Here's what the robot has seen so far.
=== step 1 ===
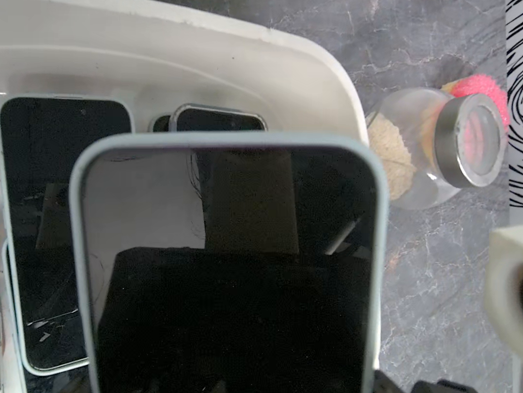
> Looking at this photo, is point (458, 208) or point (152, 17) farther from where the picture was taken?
point (458, 208)
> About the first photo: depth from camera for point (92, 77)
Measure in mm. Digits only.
193
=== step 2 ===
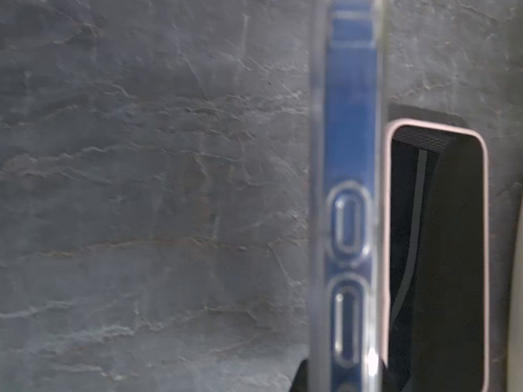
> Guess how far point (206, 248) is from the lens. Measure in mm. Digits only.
167
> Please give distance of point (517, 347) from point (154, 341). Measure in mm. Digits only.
197
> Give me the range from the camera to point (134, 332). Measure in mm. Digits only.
161
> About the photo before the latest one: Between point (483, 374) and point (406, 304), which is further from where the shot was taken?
point (483, 374)
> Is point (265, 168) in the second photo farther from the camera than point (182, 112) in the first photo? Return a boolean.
False
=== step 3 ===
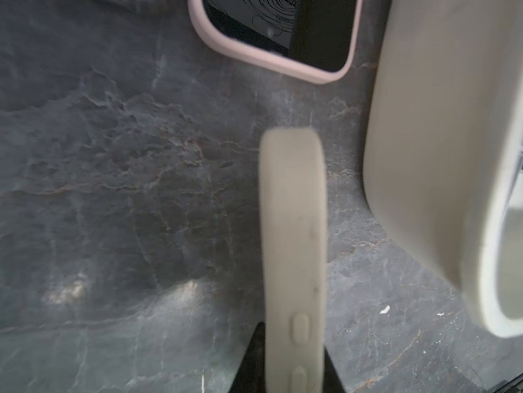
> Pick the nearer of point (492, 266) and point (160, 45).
point (492, 266)
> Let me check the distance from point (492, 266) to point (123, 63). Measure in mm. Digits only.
141
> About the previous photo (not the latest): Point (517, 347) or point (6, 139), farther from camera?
point (517, 347)
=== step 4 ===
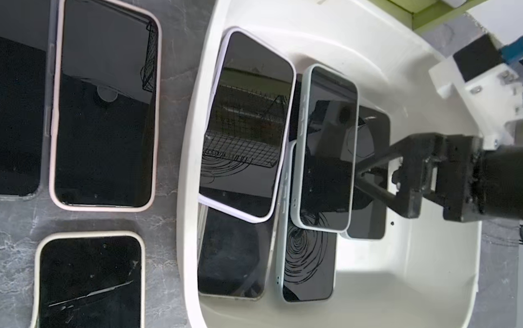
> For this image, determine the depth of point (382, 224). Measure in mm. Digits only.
375
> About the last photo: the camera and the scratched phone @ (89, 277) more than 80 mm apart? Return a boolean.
True
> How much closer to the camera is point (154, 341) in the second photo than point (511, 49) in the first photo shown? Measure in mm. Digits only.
395
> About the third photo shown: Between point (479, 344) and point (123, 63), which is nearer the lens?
point (123, 63)
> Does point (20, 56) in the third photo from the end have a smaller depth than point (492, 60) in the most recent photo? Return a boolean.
True
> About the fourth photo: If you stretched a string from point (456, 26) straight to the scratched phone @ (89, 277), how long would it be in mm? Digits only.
635
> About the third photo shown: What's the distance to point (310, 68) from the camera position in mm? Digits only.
104
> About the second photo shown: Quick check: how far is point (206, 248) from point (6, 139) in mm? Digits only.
81
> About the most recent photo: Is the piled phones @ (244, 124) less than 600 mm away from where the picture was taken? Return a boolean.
True
